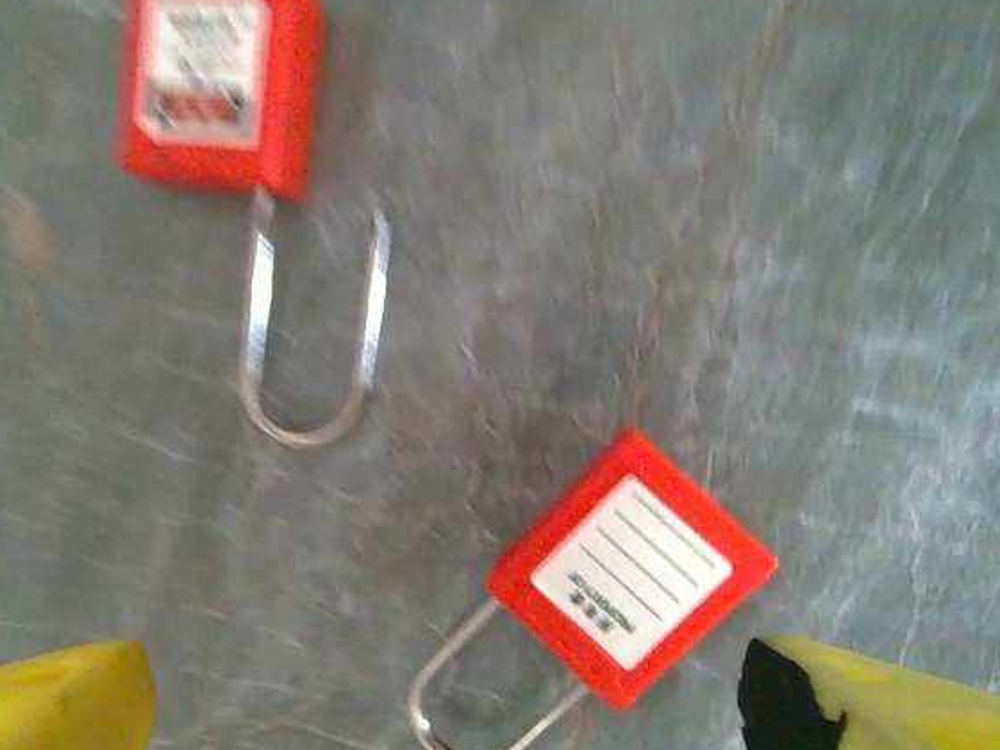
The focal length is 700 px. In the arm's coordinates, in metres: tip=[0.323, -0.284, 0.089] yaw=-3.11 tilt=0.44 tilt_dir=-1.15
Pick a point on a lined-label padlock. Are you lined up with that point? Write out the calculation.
Lined-label padlock: pixel (633, 570)
Going straight down, the gripper lands at: (486, 563)
Offset right in the picture ~ 0.030 m
Offset up in the picture ~ 0.001 m
Picture right, in the arm's axes = (cos(yaw), sin(yaw)) = (cos(-3.11), sin(-3.11)) = (-1.000, -0.032)
Picture up, in the arm's axes = (-sin(yaw), cos(yaw)) = (0.032, -1.000)
Move = offset right * picture right + offset up * picture up = 0.030 * (-1.000, -0.032) + 0.001 * (0.032, -1.000) = (-0.030, -0.002) m
Target = tip + move = (0.323, -0.284) + (-0.030, -0.002) = (0.293, -0.286) m
Distance to move = sqrt((-0.030)**2 + (-0.002)**2) = 0.030 m
Lined up (within 0.02 m)? 0.030 >= 0.02, so no
